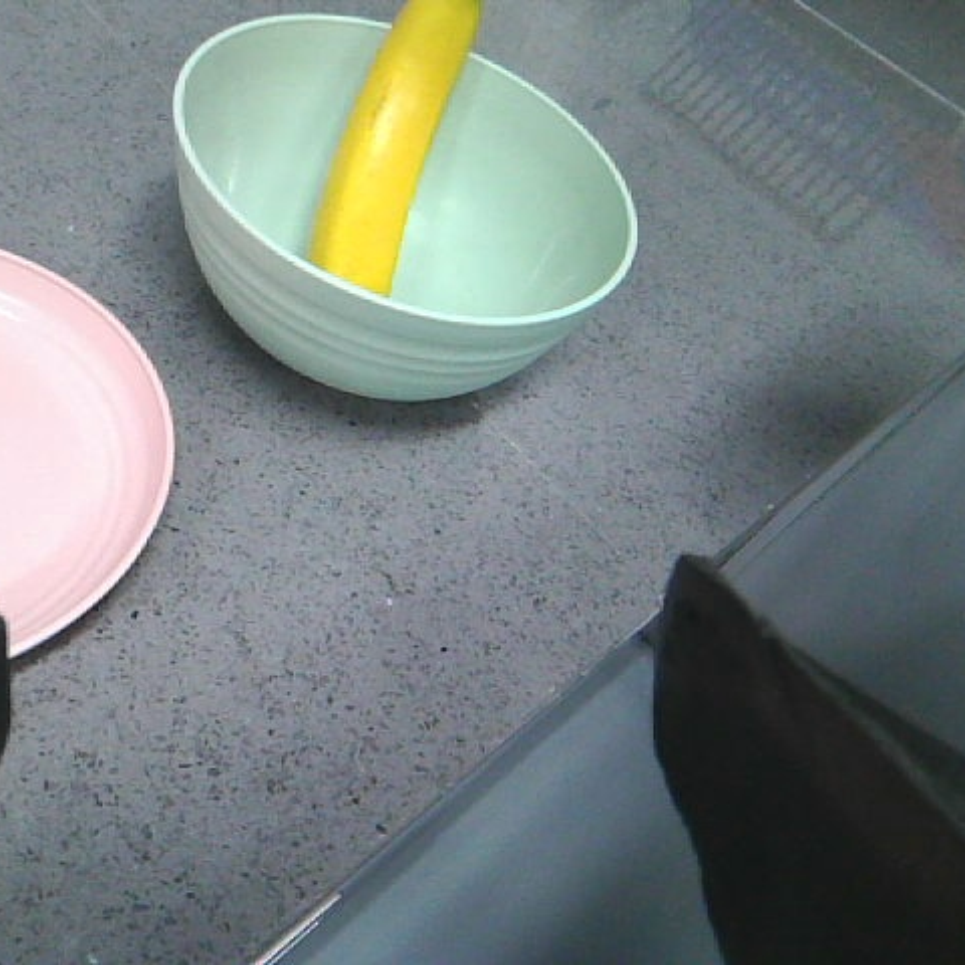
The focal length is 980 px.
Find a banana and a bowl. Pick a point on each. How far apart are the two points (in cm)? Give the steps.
Banana: pixel (393, 121), depth ≈ 44.2 cm
Bowl: pixel (523, 220), depth ≈ 47.4 cm
Gap across the image ≈ 7.4 cm
Depth gap = 47.4 - 44.2 = 3.2 cm
Distance = √(gap across the image² + depth gap²) = √(7.4² + 3.2²) = 8.1 cm
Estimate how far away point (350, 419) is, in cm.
43.4
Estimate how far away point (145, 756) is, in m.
0.315
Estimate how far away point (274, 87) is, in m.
0.456
